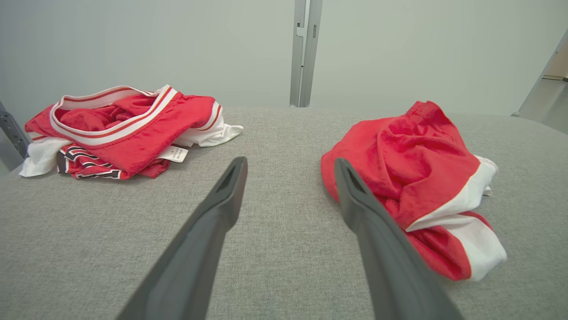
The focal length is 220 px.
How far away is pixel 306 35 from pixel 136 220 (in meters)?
0.678

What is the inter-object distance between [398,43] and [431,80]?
20.7cm

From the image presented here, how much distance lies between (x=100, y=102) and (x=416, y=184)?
0.411m

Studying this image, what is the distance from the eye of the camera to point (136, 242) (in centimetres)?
19.2

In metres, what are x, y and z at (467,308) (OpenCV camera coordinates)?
(0.145, 0.123, 0.162)

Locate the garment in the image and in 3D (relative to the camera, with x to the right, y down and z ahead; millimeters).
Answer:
(408, 155), at (122, 2, 210)

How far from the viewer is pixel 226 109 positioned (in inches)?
17.12

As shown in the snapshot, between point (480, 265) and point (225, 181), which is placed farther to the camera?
point (480, 265)

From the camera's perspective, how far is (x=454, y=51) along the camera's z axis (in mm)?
739

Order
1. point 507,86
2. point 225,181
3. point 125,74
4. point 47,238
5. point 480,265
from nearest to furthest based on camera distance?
point 225,181, point 480,265, point 47,238, point 125,74, point 507,86

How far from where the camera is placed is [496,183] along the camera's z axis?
10.70 inches

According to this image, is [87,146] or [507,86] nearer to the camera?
[87,146]

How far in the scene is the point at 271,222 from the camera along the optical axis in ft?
0.699

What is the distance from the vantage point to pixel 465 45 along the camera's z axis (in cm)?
73.0

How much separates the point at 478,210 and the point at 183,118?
1.184 feet

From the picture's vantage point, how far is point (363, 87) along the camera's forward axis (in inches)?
31.01

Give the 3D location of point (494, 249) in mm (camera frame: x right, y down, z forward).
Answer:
(160, 74, 157)

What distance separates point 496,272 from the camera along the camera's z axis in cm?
18.2
